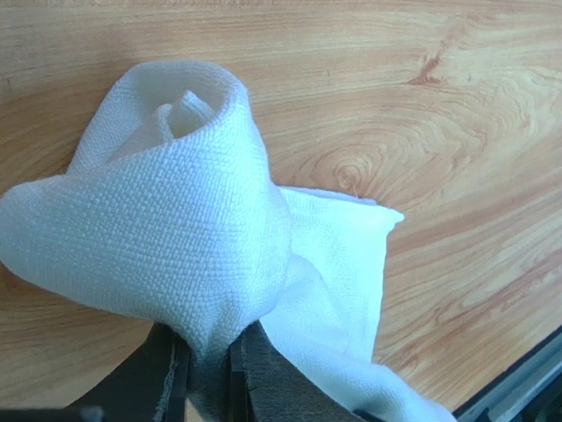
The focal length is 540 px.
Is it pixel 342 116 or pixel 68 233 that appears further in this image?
pixel 342 116

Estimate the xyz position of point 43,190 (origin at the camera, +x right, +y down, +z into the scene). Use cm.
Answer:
(-5.0, -0.4, 10.8)

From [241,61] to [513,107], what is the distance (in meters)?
0.196

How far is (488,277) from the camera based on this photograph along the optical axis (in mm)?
331

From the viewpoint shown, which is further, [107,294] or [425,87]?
[425,87]

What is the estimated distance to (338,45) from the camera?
7.89 inches

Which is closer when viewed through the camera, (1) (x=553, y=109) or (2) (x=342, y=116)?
(2) (x=342, y=116)

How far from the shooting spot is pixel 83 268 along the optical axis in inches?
4.22

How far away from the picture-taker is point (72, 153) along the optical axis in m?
0.135

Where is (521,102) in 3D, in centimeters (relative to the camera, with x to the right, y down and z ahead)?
(13.0, -5.8, 31.5)

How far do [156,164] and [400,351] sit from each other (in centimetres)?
20.6

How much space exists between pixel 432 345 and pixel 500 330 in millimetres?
87

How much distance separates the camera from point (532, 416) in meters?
0.422

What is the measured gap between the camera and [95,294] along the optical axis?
0.110m

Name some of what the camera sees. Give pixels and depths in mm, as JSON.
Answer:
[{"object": "white napkin", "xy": [175, 221], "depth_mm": 109}]

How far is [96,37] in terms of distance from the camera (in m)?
0.135

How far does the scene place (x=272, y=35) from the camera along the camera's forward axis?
17.7cm

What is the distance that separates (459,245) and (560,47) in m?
0.136
